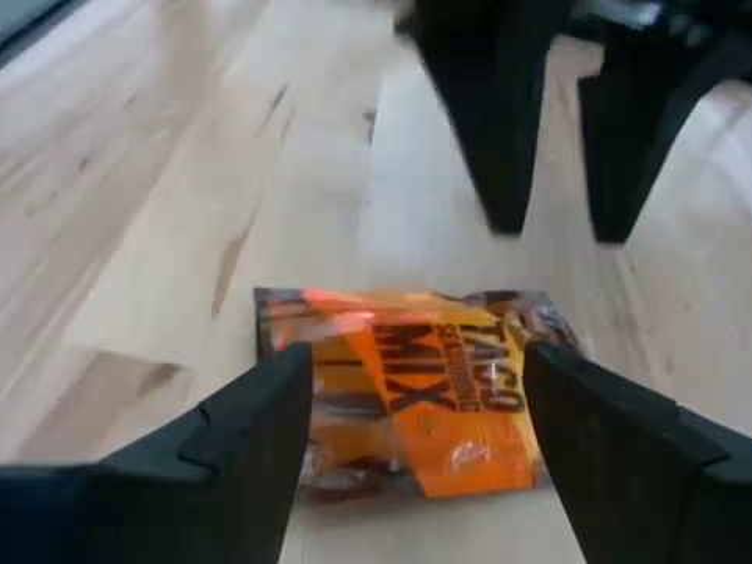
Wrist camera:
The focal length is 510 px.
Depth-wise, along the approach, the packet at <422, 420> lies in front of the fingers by 0.029 m.
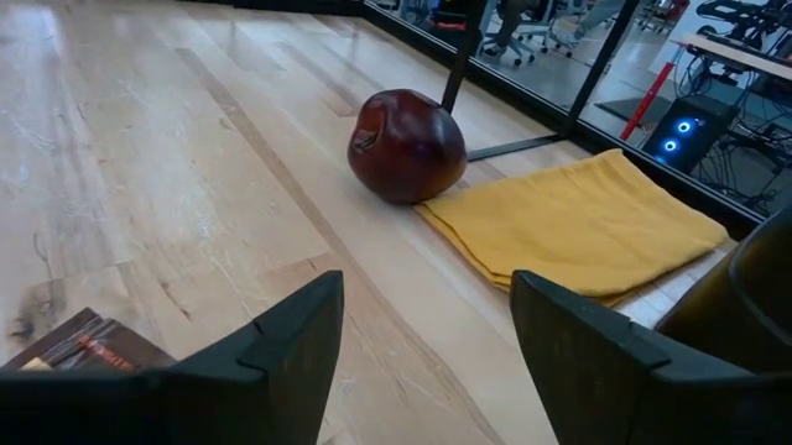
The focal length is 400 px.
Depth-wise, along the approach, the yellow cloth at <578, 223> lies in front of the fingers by 0.170 m.
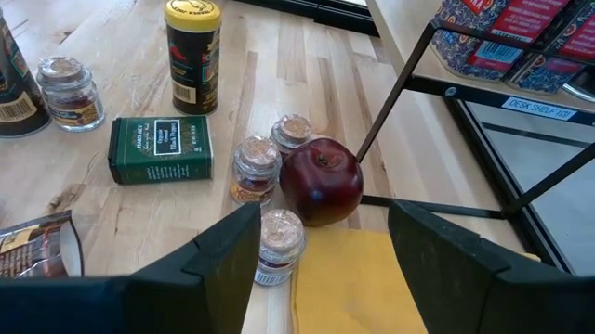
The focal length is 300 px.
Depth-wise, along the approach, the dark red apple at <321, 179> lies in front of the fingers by 0.112 m.
